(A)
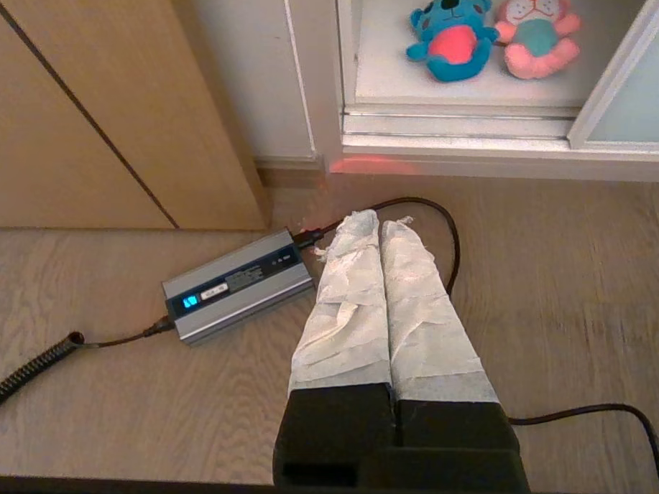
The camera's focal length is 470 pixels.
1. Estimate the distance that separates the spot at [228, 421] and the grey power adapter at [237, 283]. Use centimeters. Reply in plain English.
Approximately 21.3 centimeters.
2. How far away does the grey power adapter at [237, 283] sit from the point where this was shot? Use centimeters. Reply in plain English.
75.0 centimeters or so.
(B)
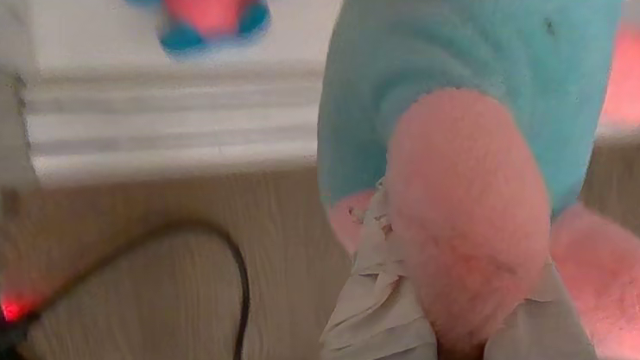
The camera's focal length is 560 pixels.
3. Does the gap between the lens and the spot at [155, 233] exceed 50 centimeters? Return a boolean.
True
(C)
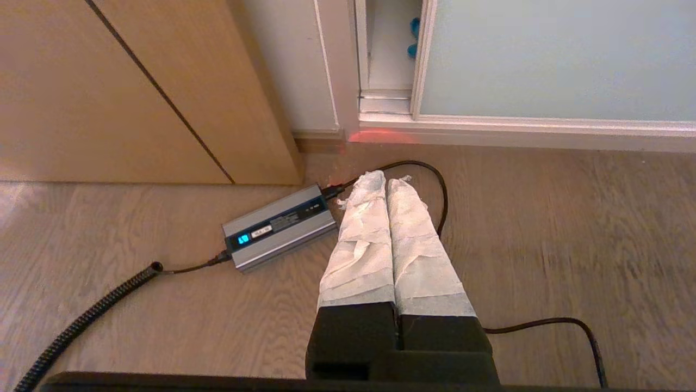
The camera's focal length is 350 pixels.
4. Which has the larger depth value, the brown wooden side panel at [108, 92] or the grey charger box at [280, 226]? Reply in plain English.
The grey charger box is deeper.
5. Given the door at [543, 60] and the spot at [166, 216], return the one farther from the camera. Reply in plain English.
The spot at [166, 216] is the farther one.
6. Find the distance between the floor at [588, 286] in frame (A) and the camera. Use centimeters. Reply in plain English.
Close to 76.0 centimeters.
